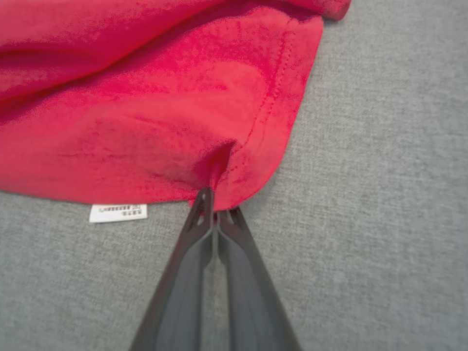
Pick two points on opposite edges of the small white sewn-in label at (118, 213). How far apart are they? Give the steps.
True size ≈ 2.7 cm
Edge pixels: (89, 214), (147, 213)
Size in the image = √((147 − 89)² + (214 − 213)²) = 58 px
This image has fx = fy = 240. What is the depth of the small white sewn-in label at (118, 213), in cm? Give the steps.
Depth = focal length × true size / size in the image = 240 × 2.7 / 58 = 11.2 cm
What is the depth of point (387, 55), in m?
0.125
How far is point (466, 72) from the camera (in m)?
0.116
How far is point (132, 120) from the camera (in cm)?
10.3
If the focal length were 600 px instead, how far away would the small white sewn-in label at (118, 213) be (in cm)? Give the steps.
Depth = focal length × true size / size in the image = 600 × 2.7 / 58 = 27.9 cm
